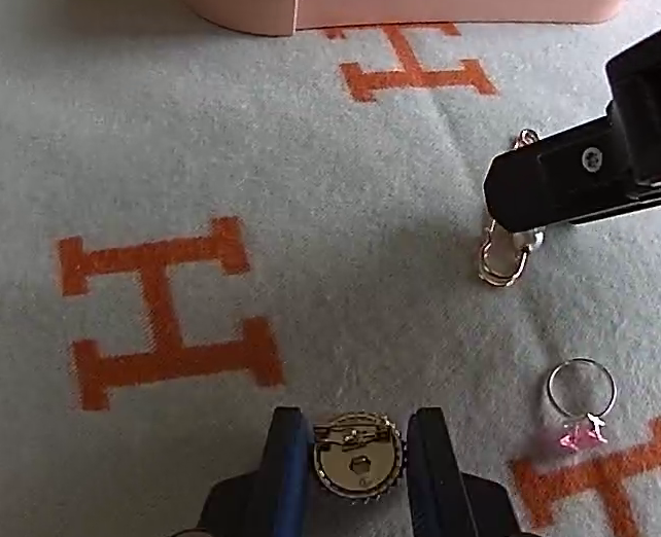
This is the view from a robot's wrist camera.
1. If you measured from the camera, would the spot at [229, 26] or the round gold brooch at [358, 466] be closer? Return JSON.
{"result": "round gold brooch at [358, 466]"}
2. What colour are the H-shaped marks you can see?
Orange
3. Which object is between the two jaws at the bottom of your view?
The round gold brooch
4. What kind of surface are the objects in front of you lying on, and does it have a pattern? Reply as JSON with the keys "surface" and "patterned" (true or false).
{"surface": "fabric", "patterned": true}
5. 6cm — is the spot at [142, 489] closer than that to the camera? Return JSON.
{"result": false}
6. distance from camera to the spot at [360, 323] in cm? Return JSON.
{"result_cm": 14.4}
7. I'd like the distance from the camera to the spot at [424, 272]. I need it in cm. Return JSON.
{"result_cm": 15.2}
